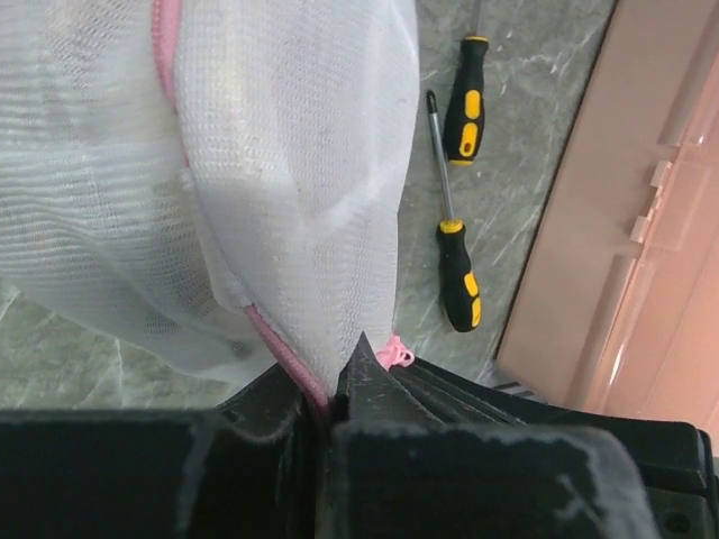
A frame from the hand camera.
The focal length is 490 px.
[INFO] lens-to-point at column 625, row 164 distance: 41.3 centimeters
[INFO] lens-to-point at column 698, row 395 distance: 37.8 centimeters
[INFO] lens-to-point at column 218, row 139 distance: 8.6 centimeters
